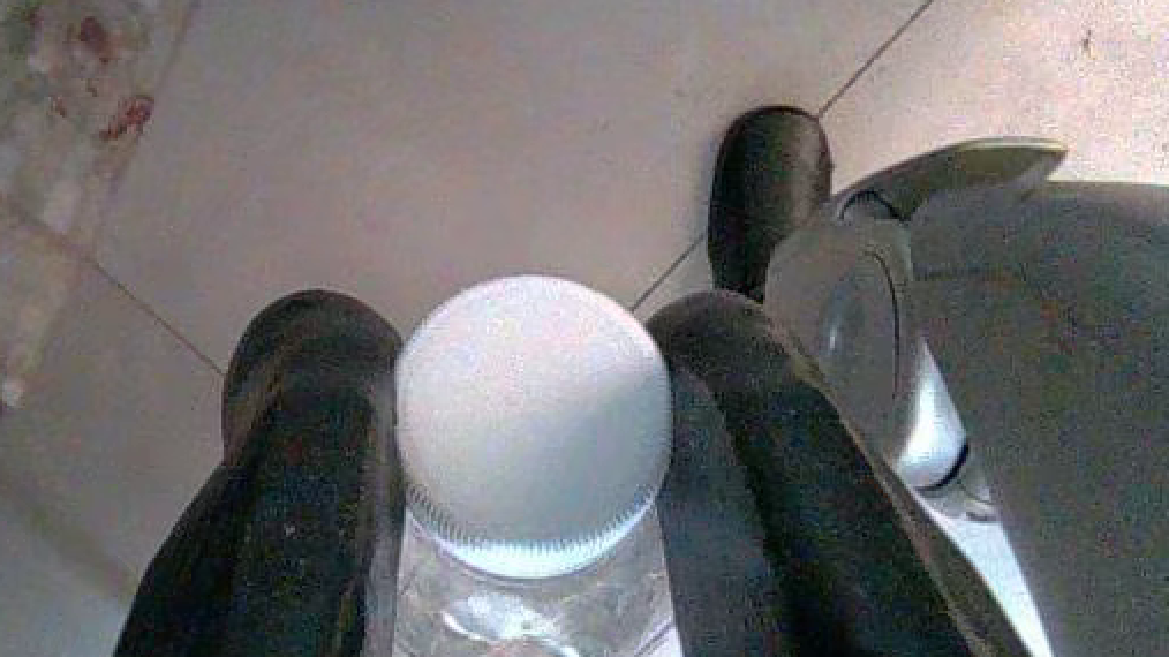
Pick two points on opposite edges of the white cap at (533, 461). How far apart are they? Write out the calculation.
Real span ≈ 2.9 cm
Opposite edges: (533, 277), (533, 577)
Span in pixels = 577 - 277 = 300 px
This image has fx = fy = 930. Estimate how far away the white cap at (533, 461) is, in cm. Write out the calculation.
Depth = focal length · real span / span in pixels = 930 · 2.9 / 300 = 9.0 cm
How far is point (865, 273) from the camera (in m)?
0.352
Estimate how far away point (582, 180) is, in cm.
60.6
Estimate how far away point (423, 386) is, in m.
0.087
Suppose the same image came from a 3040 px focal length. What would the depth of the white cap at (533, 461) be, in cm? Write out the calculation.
Depth = focal length · real span / span in pixels = 3040 · 2.9 / 300 = 29.4 cm
